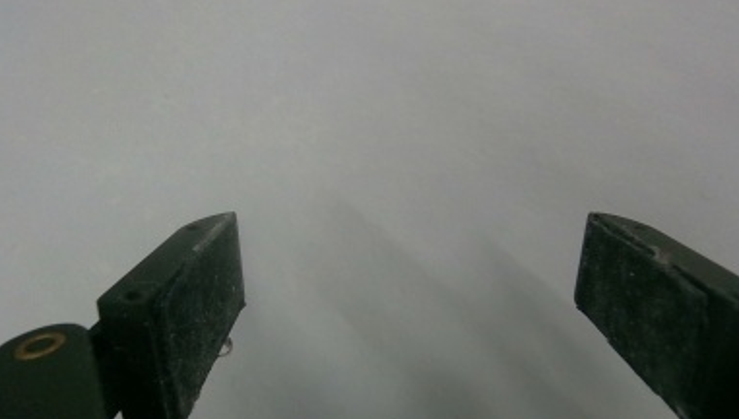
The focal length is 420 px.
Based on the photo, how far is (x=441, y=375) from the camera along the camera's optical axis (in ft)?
0.378

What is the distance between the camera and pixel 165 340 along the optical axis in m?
0.066

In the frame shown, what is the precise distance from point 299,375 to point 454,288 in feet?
0.166

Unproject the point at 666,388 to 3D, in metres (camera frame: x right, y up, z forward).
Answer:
(0.050, -0.030, 0.070)

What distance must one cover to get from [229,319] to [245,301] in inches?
1.33

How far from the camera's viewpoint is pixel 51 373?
5.7cm

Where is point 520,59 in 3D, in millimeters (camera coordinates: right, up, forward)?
(52, 52, 144)

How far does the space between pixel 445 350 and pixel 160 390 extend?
0.246ft

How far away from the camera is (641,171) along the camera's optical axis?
128 mm

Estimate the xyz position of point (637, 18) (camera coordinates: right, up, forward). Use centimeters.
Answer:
(9.3, 6.6, 14.4)

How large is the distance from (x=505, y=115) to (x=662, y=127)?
0.049 m

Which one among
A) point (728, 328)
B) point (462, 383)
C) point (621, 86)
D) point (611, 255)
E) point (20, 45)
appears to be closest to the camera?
point (728, 328)

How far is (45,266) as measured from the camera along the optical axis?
0.137 meters

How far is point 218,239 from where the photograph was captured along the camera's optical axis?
8.6 cm

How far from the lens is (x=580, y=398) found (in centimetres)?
11.0

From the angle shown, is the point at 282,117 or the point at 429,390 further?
the point at 282,117

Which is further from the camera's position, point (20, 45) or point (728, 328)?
point (20, 45)

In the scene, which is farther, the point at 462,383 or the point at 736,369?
the point at 462,383

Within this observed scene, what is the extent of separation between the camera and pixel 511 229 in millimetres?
126

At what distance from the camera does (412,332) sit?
0.119 meters

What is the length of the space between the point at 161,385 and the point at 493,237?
9.4 cm

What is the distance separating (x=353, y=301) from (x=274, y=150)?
0.057 meters

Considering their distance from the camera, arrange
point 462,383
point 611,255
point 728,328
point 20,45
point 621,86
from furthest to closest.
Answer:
point 20,45, point 621,86, point 462,383, point 611,255, point 728,328
